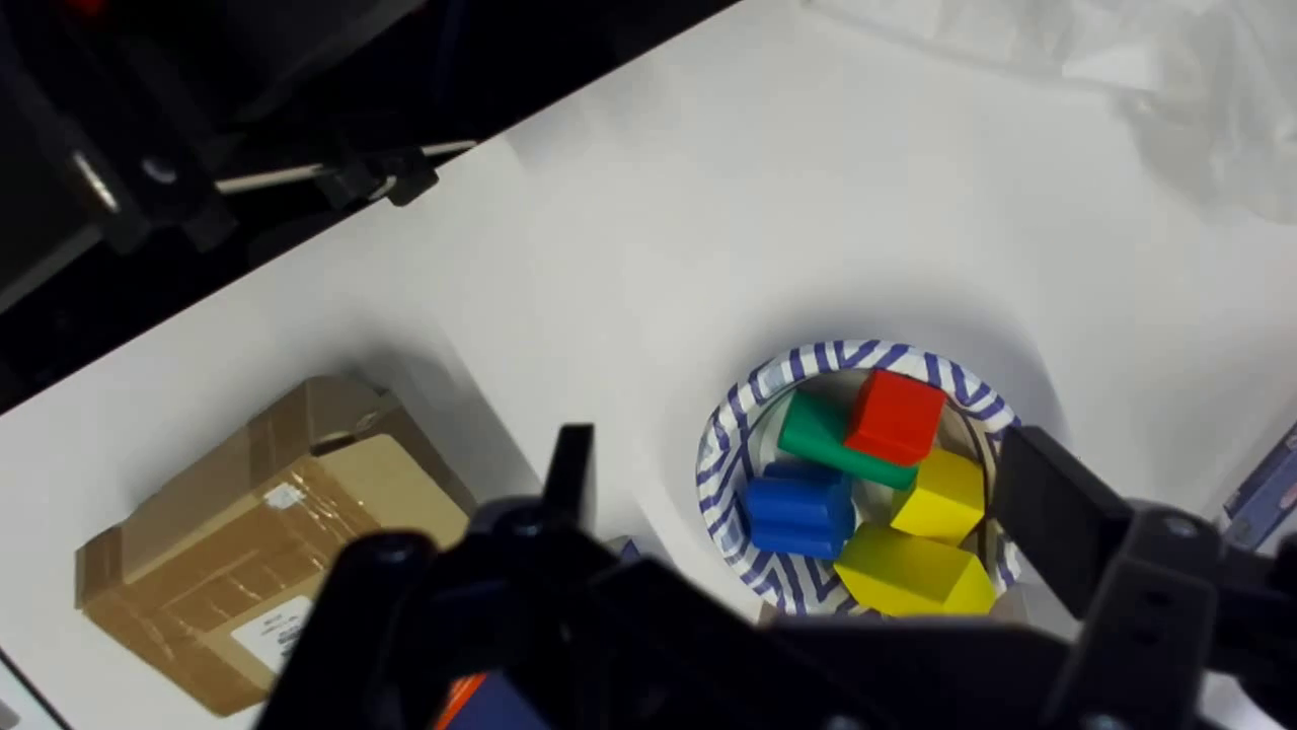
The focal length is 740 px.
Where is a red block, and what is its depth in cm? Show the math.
Position in the image: (898, 402)
Opposite edges: (854, 406), (935, 431)
Apparent span = sqrt((935 - 854)^2 + (431 - 406)^2) = 85 px
Real span: about 3.5 cm
Distance = focal length * real span / apparent span = 740 * 3.5 / 85 = 30.5 cm
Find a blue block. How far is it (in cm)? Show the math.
Position in the image: (781, 538)
Opposite edges: (751, 533), (843, 547)
Apparent span = sqrt((843 - 751)^2 + (547 - 533)^2) = 93 px
Real span: about 4.2 cm
Distance = focal length * real span / apparent span = 740 * 4.2 / 93 = 33.4 cm
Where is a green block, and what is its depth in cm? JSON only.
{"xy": [813, 434], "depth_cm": 33.8}
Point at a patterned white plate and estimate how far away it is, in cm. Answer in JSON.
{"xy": [794, 581], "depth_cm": 37.0}
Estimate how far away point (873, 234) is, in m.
0.328
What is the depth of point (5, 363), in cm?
50.6
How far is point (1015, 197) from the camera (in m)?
0.308
